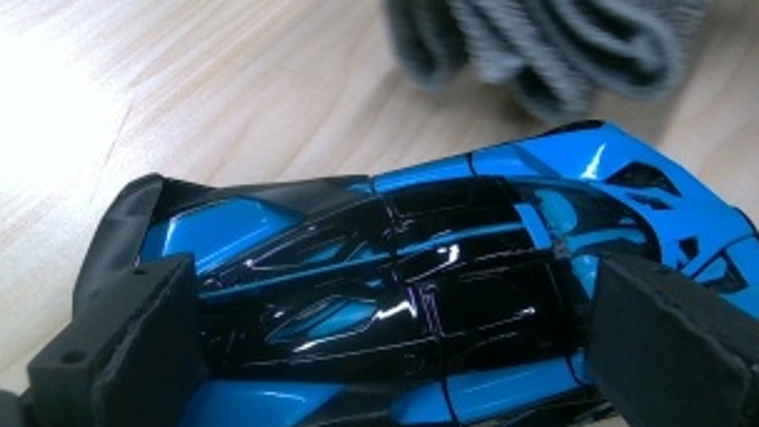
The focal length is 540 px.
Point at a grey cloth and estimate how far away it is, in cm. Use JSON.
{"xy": [568, 23], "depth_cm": 14.8}
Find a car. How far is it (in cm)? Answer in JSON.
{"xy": [398, 283], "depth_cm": 9.2}
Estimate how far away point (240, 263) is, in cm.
9.5
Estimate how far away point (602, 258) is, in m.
0.086
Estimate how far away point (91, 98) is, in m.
0.185
